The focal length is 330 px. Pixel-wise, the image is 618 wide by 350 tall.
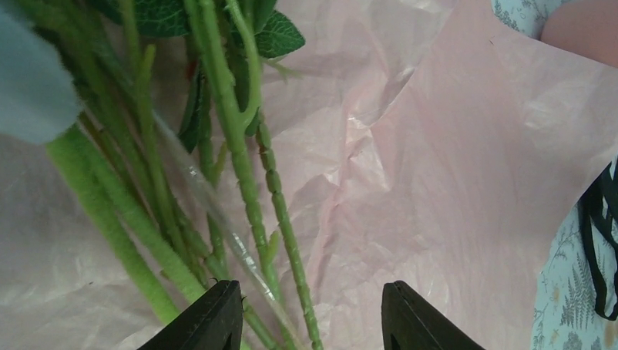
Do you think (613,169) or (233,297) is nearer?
(233,297)

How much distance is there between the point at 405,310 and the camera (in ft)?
0.241

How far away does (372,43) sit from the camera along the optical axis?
0.631 ft

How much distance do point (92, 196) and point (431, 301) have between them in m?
0.214

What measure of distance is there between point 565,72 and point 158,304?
371 millimetres

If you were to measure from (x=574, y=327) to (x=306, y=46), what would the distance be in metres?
0.448

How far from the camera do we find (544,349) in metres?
0.337

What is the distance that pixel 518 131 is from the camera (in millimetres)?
307

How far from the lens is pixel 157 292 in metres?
0.111

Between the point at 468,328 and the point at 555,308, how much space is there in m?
0.176

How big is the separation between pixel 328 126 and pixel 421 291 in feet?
0.430

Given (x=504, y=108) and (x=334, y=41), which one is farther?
(x=504, y=108)

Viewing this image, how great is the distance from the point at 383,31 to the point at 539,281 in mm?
304

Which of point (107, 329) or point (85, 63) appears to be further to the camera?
point (107, 329)

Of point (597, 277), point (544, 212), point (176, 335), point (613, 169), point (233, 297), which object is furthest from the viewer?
point (613, 169)

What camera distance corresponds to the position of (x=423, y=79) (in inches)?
8.97

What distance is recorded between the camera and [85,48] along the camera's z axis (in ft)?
0.282

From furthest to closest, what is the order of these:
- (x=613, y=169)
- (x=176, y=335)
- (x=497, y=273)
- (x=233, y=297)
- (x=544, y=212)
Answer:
(x=613, y=169)
(x=544, y=212)
(x=497, y=273)
(x=233, y=297)
(x=176, y=335)

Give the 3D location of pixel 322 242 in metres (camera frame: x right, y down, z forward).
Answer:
(0.007, 0.035, 0.175)

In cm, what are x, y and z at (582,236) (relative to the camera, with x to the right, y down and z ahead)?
(33.2, 7.4, 40.2)

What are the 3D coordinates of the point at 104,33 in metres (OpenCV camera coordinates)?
(-0.057, -0.039, 0.091)

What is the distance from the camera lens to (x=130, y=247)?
0.104m

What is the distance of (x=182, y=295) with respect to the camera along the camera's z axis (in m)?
0.117
